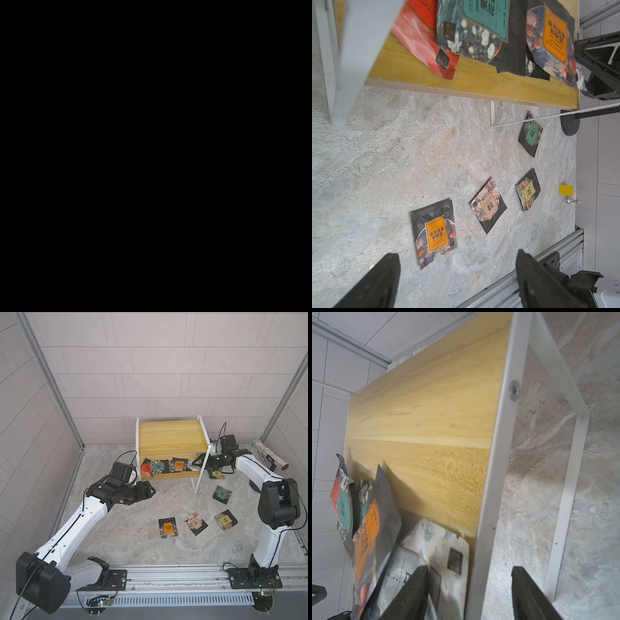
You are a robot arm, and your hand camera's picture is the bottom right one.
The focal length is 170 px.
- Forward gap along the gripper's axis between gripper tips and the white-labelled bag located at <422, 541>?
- 8 millimeters
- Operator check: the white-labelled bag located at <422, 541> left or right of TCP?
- left
